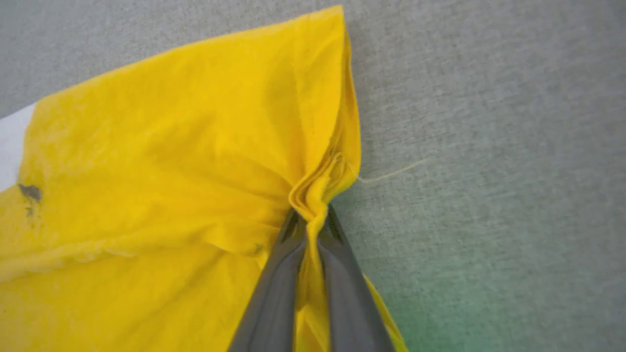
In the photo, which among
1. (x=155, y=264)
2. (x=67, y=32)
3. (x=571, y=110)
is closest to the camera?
(x=571, y=110)

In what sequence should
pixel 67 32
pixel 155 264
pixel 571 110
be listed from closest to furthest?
1. pixel 571 110
2. pixel 155 264
3. pixel 67 32

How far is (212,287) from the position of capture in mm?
94

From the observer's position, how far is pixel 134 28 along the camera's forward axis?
122mm

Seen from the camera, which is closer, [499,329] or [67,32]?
[499,329]

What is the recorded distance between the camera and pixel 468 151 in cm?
8.1

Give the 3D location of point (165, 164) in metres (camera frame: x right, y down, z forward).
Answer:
(-0.060, -0.004, 0.098)

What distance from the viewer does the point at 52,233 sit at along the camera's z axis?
0.109 m

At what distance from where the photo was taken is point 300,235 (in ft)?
0.263

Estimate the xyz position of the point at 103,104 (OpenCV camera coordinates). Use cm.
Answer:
(-9.3, -3.2, 10.6)

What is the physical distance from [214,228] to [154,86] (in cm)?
6.6

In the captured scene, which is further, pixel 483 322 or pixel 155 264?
pixel 155 264

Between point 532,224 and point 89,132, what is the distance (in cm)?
18.1

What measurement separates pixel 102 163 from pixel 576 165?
7.13 inches

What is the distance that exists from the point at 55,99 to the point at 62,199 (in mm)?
50

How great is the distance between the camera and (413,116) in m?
0.087

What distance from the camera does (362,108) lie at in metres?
0.091

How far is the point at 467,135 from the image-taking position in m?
0.082

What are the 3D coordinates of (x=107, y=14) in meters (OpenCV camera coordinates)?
(-0.116, -0.092, 0.130)

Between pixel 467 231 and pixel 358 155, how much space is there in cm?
4.5

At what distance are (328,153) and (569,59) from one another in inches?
3.54

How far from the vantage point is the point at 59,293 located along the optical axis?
0.106m
